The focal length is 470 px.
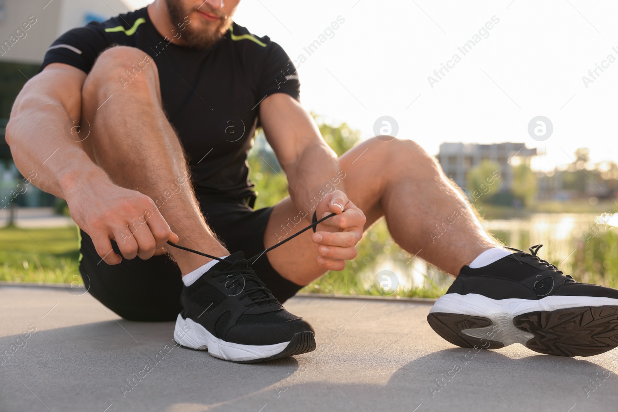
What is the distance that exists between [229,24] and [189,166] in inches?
23.7

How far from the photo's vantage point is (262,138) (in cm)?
491

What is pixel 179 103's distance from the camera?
5.22 feet

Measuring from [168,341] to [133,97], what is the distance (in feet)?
2.17

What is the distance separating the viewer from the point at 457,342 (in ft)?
3.98

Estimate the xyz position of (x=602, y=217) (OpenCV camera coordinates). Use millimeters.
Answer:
(2247, 86, 3590)

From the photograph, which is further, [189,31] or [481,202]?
[481,202]

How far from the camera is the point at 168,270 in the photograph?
137cm

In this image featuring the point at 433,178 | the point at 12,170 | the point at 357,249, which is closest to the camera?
the point at 433,178

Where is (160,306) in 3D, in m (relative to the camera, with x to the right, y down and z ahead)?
(-0.47, 0.32, 1.49)

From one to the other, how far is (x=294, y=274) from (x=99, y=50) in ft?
3.29

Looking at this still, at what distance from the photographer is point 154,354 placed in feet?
3.79

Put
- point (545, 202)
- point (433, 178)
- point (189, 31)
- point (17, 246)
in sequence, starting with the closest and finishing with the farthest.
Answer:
point (433, 178), point (189, 31), point (17, 246), point (545, 202)

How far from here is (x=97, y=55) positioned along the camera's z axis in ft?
5.15

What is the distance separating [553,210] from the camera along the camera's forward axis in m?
15.7

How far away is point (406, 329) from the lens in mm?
1513

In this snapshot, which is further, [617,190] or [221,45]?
[617,190]

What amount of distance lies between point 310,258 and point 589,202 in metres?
7.52

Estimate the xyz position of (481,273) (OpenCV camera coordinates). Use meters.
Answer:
(0.43, 0.17, 1.16)

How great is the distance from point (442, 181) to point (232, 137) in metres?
0.72

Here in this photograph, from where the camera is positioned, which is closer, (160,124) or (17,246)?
(160,124)

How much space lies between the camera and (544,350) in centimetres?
113

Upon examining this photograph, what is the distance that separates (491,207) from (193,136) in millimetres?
4997
